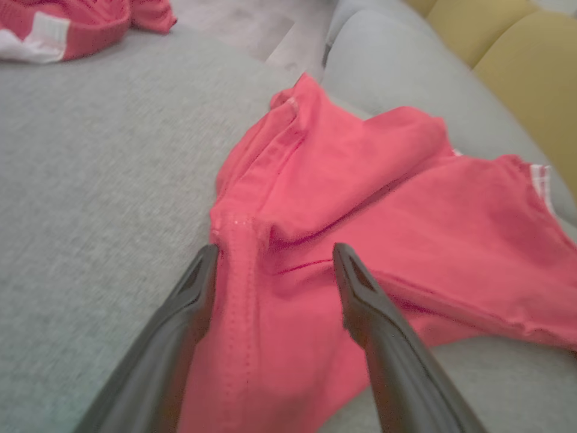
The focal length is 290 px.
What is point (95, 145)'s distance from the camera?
14.7 centimetres

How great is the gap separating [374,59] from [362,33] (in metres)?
0.33

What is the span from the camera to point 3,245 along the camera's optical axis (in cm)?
10.3

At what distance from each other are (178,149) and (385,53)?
745 millimetres

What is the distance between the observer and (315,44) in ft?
6.02

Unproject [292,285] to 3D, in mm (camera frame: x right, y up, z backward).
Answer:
(2, -31, -130)

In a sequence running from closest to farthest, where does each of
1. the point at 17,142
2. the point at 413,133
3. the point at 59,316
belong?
the point at 59,316 → the point at 17,142 → the point at 413,133

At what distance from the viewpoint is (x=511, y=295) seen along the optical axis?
0.17m

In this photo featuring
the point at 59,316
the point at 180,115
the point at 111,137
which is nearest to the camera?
the point at 59,316

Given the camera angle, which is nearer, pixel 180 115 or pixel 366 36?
pixel 180 115

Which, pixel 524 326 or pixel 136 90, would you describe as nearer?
pixel 524 326

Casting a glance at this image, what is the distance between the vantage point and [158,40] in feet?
0.85

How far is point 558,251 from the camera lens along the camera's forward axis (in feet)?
0.75

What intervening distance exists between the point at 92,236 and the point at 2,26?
0.16 metres

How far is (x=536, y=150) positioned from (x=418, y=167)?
2.335 feet

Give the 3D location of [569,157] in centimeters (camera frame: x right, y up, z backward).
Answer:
(71.8, 15.0, -76.0)

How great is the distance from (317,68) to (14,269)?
1.67 meters

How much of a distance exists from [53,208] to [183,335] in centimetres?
9.5

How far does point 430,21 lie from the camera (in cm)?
210.0

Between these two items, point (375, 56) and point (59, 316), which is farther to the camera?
point (375, 56)

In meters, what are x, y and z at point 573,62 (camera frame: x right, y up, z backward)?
(0.854, 0.464, -0.887)

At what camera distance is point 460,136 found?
0.55m

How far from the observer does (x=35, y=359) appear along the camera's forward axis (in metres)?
0.09
